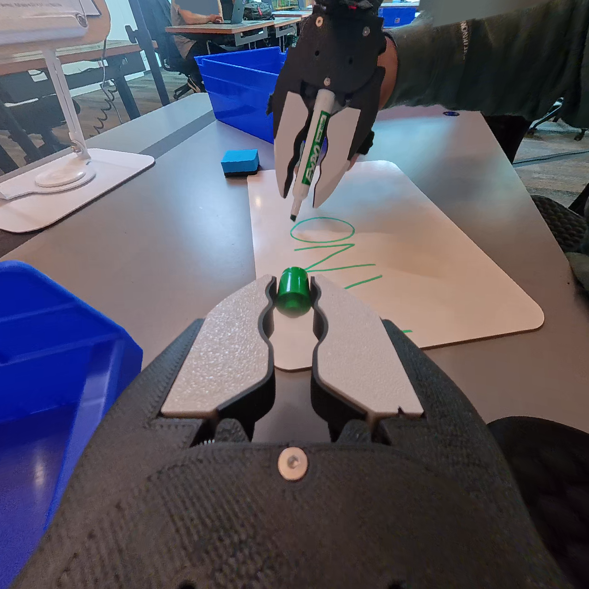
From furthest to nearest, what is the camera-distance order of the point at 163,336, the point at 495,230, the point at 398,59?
1. the point at 495,230
2. the point at 398,59
3. the point at 163,336

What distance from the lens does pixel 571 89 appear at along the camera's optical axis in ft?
0.916

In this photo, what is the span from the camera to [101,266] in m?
0.249

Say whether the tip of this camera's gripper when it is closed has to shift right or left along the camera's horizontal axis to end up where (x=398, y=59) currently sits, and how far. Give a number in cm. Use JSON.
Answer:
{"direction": "right", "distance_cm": 10.5}

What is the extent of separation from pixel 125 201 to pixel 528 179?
100.27 inches

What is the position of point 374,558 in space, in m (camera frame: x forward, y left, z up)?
(0.039, -0.013, -0.041)

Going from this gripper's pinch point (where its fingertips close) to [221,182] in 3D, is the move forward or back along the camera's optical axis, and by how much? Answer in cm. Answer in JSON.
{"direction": "forward", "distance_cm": 21.7}

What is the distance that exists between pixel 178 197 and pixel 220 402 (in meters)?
0.344

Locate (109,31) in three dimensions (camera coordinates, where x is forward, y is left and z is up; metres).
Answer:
(0.334, 0.250, 0.356)

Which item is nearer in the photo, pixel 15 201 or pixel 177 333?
pixel 177 333

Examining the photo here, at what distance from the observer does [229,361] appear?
0.077 meters

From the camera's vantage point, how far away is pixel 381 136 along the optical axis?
470 mm

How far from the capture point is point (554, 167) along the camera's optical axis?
77.05 inches

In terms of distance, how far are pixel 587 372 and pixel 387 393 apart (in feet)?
0.678

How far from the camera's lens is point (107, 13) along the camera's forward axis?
1.086ft

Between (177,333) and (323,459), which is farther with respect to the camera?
(177,333)

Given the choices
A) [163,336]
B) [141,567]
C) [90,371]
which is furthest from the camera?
[163,336]

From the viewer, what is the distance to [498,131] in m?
0.757

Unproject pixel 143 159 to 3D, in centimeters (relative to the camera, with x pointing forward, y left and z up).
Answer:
(41.1, 25.2, 22.4)

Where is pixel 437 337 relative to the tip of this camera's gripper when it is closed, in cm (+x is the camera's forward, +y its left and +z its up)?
(4.5, -11.0, -4.2)

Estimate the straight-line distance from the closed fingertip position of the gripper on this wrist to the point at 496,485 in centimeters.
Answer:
11.3

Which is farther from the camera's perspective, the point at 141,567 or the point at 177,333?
the point at 177,333

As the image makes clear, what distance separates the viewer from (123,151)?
44.7 centimetres

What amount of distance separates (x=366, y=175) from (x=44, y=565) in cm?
42.1

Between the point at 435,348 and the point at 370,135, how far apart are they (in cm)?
20.9

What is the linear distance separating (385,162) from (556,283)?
27.8cm

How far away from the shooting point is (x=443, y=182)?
34.8 cm
